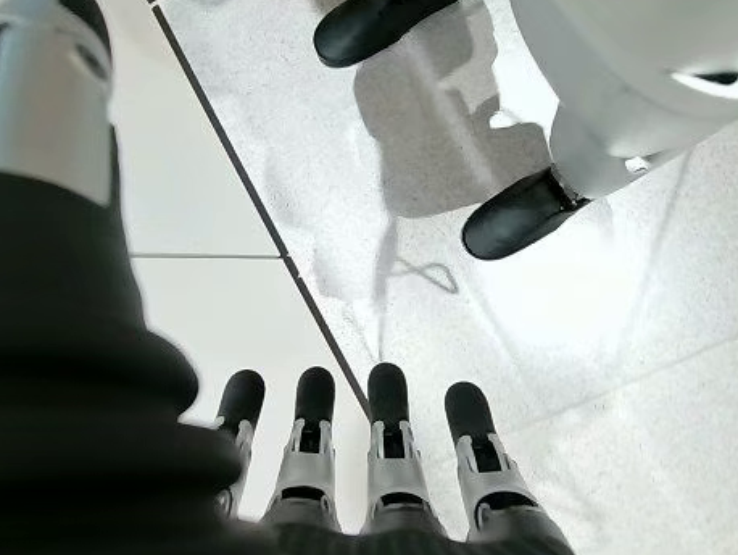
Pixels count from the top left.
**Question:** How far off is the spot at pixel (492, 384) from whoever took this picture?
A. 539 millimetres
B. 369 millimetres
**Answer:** A

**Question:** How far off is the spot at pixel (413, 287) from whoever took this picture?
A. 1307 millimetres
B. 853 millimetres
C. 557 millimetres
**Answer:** C

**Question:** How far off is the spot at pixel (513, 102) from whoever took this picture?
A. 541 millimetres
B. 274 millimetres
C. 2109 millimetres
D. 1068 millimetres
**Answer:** A

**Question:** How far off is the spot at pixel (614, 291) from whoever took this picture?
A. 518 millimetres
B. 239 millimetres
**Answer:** A

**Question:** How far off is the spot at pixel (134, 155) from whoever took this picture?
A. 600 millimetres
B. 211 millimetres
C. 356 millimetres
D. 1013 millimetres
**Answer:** C

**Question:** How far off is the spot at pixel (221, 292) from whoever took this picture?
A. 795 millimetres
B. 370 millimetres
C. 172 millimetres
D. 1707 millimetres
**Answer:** B

